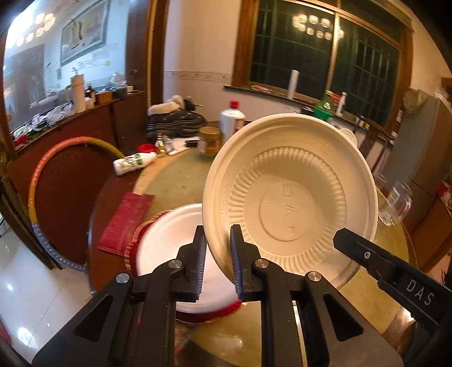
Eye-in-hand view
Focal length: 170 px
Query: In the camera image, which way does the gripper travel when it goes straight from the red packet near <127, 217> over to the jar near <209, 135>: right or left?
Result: right
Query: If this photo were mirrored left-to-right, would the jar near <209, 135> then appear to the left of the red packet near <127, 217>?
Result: yes
